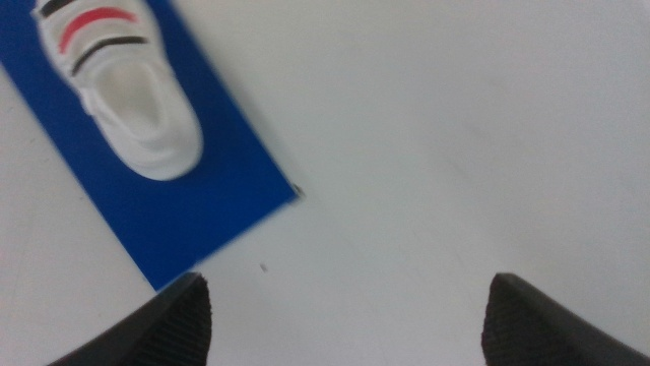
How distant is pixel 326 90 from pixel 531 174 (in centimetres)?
15.1

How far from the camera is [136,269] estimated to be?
0.264 metres

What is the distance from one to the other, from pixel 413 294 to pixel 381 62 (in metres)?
0.152

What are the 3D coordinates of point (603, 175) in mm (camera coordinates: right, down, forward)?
(201, -7, 325)

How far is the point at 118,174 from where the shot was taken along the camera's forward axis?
0.266m

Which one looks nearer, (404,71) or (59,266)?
(59,266)

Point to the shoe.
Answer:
(128, 97)

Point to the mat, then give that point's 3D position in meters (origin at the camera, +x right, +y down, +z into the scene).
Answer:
(203, 203), at (-0.068, 0.011, 0.274)

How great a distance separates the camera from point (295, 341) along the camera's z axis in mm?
276

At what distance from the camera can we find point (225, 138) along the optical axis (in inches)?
10.98

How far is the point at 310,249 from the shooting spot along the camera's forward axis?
284 millimetres

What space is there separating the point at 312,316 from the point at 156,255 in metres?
0.099

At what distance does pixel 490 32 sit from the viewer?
31.9 centimetres

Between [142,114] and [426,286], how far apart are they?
0.643ft

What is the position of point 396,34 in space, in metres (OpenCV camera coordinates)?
(0.052, -0.101, 0.307)

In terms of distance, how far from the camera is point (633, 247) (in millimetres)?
324

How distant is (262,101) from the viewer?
0.286 meters

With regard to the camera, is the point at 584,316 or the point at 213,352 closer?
the point at 213,352

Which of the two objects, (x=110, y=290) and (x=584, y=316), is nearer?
(x=110, y=290)
